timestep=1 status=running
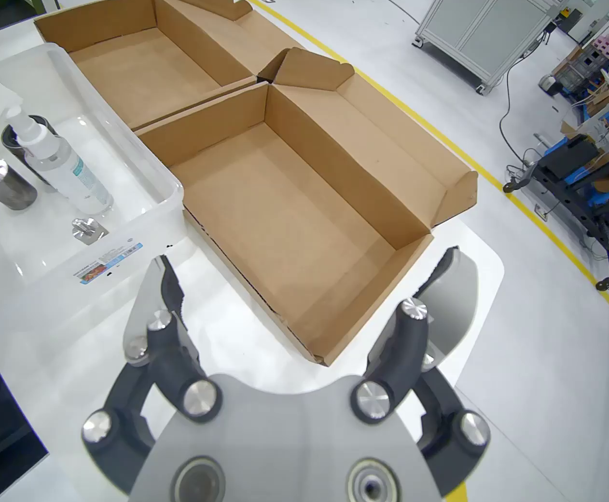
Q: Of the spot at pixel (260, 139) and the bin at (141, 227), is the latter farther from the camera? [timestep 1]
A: no
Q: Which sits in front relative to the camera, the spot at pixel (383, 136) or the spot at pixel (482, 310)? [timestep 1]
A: the spot at pixel (482, 310)
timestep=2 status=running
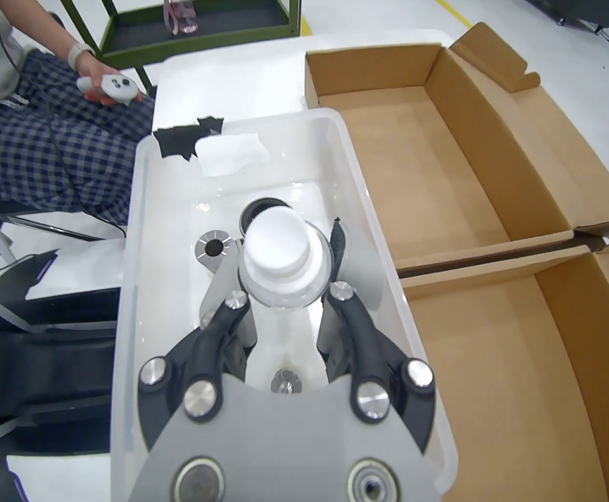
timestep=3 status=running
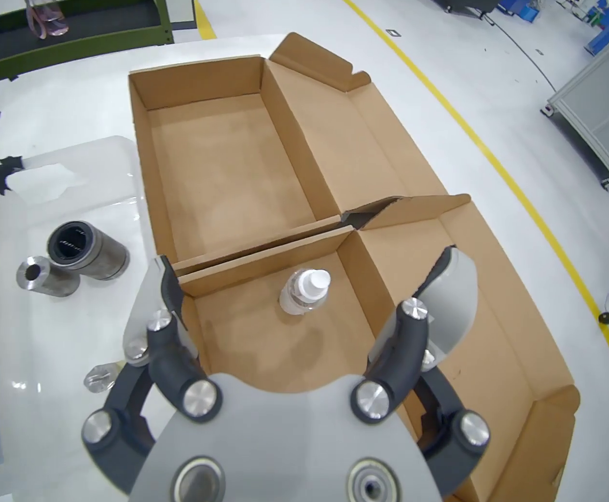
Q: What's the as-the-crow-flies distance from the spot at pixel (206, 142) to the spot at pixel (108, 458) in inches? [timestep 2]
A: 22.2 inches
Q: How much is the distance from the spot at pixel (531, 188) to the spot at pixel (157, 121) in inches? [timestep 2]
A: 20.7 inches
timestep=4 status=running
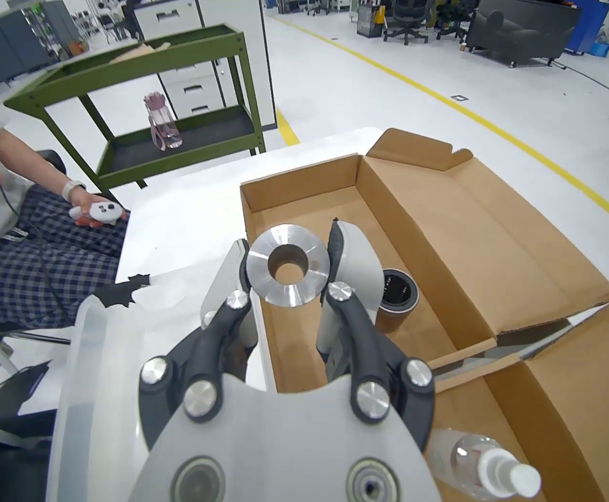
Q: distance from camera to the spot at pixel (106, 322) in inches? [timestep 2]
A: 22.2 inches
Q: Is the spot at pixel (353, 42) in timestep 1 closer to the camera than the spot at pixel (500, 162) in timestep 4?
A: no
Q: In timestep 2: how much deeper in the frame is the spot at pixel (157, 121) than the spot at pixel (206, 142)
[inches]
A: 5.1 inches
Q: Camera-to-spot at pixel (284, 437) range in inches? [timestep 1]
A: 2.1 inches
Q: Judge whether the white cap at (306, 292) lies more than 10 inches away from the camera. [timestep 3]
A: no
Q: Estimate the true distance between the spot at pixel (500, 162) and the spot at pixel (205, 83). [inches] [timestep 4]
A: 82.7 inches
